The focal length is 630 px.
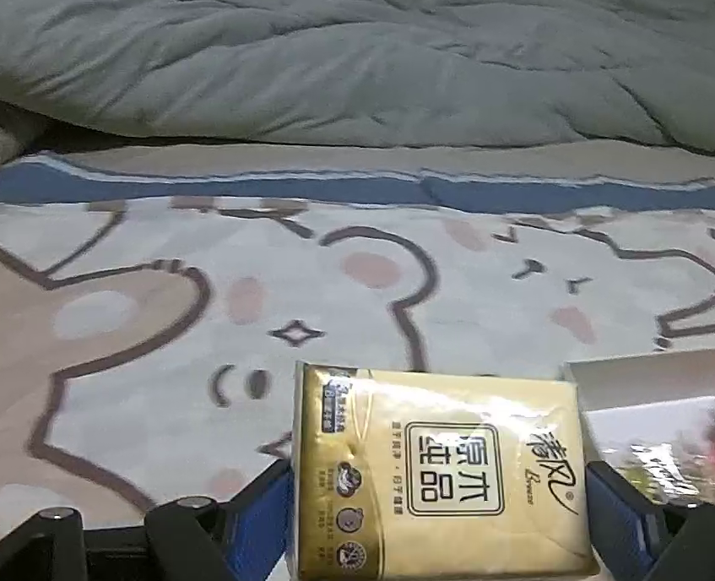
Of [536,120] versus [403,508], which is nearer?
[403,508]

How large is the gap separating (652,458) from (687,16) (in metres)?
0.940

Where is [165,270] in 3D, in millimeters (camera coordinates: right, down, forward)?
(-150, -16, 477)

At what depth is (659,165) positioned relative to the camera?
0.767 meters

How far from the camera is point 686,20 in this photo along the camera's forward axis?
3.076ft

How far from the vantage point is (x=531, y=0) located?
857mm

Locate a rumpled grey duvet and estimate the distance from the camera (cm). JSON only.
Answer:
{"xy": [359, 30], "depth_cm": 74.0}

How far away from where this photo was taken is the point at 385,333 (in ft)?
1.486

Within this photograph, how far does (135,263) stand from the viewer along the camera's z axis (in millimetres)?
485

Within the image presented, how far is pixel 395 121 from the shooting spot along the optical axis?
72.4 centimetres

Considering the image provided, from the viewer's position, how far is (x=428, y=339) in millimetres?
453

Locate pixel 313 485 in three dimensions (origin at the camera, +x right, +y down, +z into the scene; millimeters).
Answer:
(-10, 42, 132)

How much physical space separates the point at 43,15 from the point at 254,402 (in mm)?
491

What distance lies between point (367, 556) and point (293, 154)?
0.613 m

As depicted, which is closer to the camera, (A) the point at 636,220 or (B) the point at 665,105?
(A) the point at 636,220

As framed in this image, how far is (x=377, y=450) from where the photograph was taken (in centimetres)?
13.4

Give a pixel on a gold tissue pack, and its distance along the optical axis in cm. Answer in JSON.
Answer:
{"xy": [439, 474], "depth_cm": 13.2}

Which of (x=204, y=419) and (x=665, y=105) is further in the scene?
(x=665, y=105)

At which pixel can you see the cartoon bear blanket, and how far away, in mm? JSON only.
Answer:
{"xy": [105, 317], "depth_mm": 438}

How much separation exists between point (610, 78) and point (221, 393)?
0.668 meters
